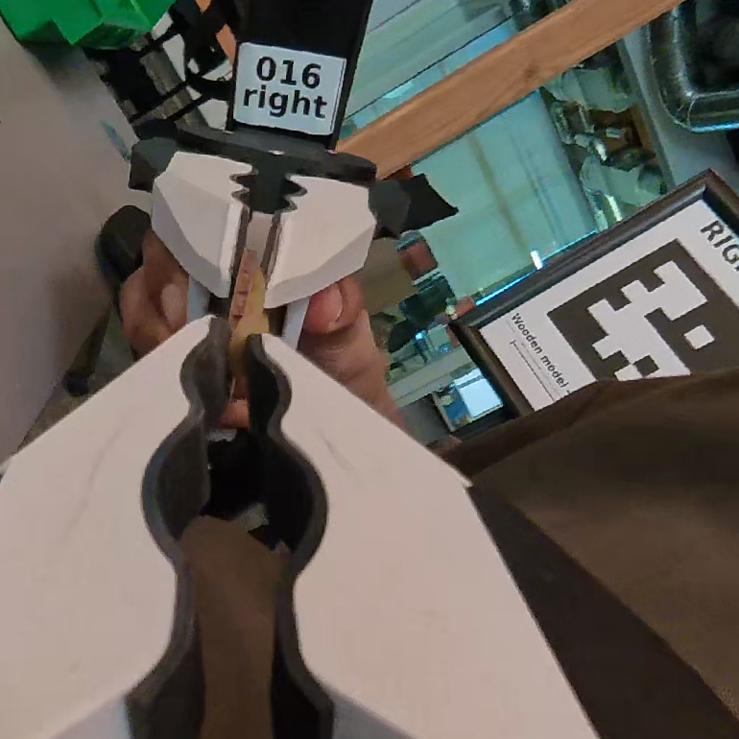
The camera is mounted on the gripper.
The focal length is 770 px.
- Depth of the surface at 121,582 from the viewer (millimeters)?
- 77 millimeters
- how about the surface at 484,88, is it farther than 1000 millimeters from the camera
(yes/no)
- Yes
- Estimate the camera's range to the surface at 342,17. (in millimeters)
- 280 millimeters
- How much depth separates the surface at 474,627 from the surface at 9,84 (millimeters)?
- 310 millimeters
